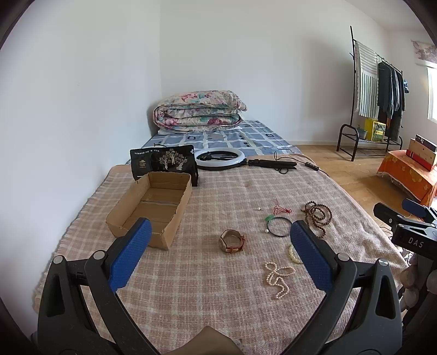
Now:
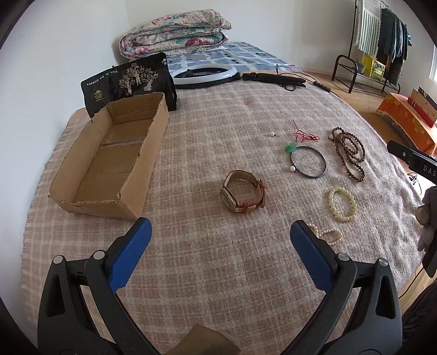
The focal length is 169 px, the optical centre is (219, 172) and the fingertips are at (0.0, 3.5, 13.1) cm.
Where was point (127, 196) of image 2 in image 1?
[166, 234]
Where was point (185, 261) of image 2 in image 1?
[192, 274]
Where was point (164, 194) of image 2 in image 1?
[185, 238]
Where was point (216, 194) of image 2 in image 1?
[216, 241]
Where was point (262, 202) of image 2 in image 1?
[242, 247]
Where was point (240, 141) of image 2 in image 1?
[236, 212]
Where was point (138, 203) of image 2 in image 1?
[169, 240]
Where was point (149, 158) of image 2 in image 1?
[179, 216]
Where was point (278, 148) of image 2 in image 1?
[260, 218]
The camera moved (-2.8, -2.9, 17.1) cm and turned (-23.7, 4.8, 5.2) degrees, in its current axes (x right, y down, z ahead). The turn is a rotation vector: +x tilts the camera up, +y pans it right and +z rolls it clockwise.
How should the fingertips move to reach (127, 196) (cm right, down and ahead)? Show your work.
Same point in image 1: (166, 234)
Lens distortion: too large to triangulate
Estimated depth ≈ 17.4 cm
Right of the camera ≈ -10.7 cm
Down from the camera ≈ 2.8 cm
Offset = (right, down, depth) - fingertips = (-10.7, 2.8, 17.4) - (0.0, 3.5, 13.1) = (-10.7, -0.7, 4.3) cm
Would the fingertips close on that exact spot? no
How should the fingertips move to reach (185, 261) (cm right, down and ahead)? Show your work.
Same point in image 1: (192, 274)
Lens distortion: too large to triangulate
Estimated depth ≈ 17.6 cm
Right of the camera ≈ -3.9 cm
Down from the camera ≈ 10.4 cm
Offset = (right, down, depth) - fingertips = (-3.9, 10.4, 17.6) - (0.0, 3.5, 13.1) = (-3.9, 6.9, 4.5) cm
Would the fingertips close on that exact spot? no
